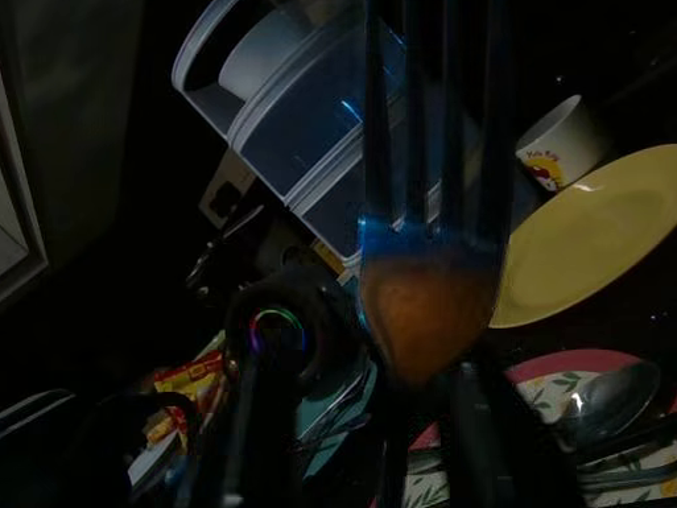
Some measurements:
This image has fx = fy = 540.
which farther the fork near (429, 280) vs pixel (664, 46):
pixel (664, 46)
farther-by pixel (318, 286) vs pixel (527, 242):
11 centimetres
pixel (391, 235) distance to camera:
10 centimetres
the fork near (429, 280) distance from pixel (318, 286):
55 centimetres
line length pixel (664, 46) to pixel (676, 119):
7 centimetres
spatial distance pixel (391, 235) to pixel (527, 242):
47 centimetres
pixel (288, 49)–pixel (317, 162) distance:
12 centimetres
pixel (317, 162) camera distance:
58 centimetres
